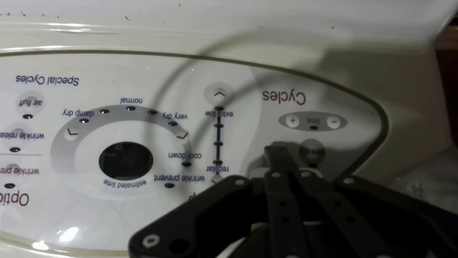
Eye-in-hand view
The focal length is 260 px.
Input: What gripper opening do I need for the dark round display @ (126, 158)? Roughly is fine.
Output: Best guess: 34 mm.
